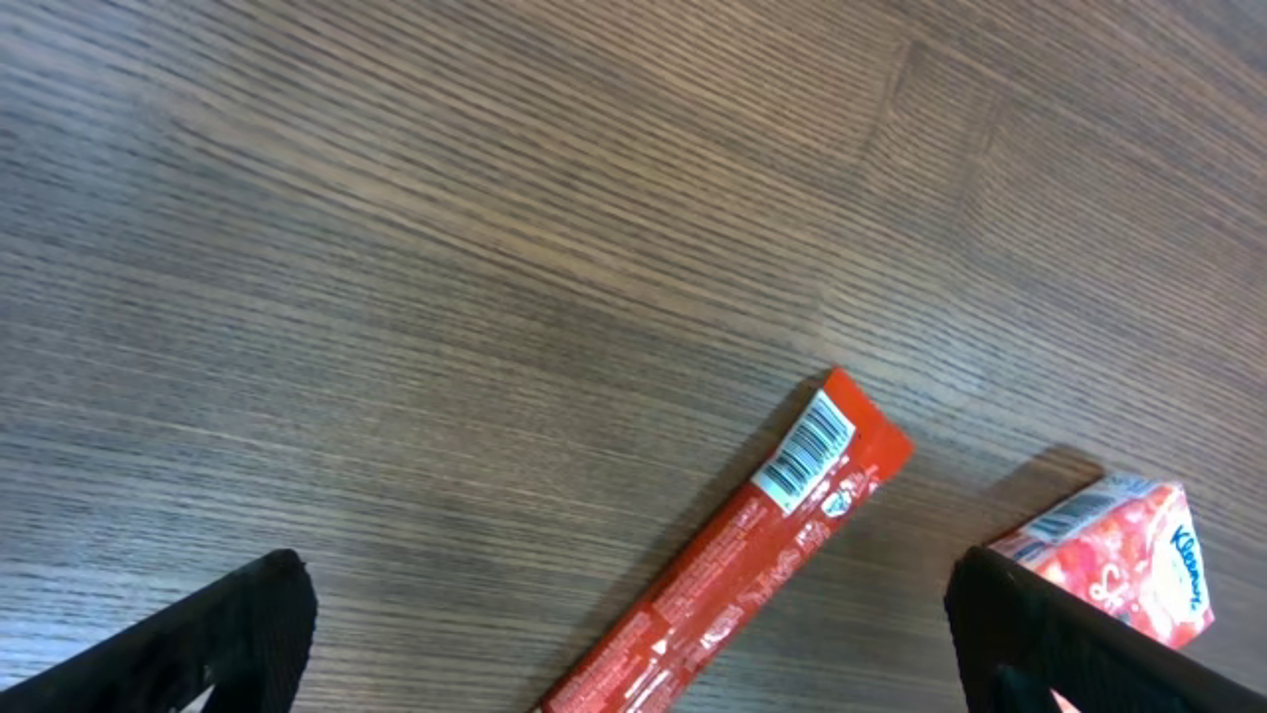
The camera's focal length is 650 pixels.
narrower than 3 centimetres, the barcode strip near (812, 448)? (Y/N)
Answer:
Y
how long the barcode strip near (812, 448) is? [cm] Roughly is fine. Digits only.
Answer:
3
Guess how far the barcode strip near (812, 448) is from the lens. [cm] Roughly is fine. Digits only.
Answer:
18
